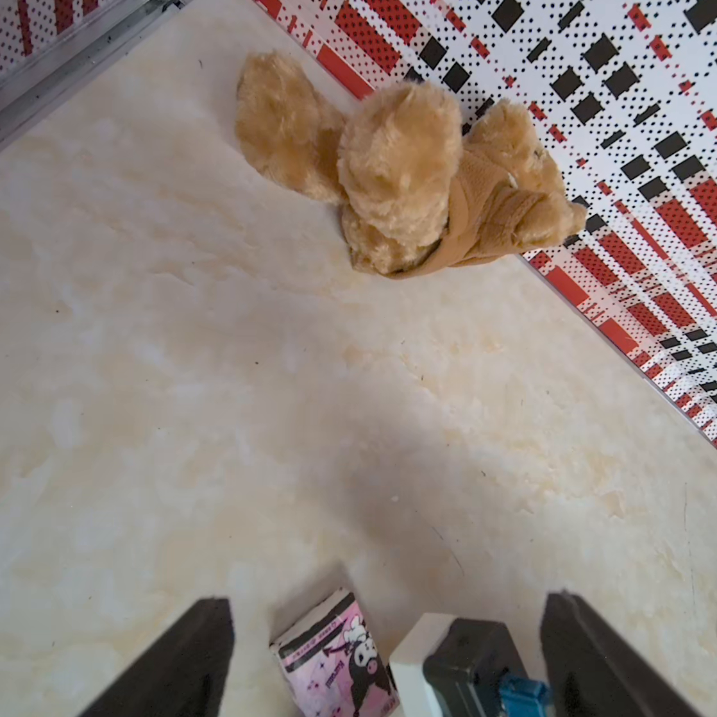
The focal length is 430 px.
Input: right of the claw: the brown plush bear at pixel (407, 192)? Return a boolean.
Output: True
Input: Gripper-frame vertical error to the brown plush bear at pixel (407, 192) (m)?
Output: up by 0.065
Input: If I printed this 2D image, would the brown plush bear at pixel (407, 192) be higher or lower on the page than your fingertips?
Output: Higher
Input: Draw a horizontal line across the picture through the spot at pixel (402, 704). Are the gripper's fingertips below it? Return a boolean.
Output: False
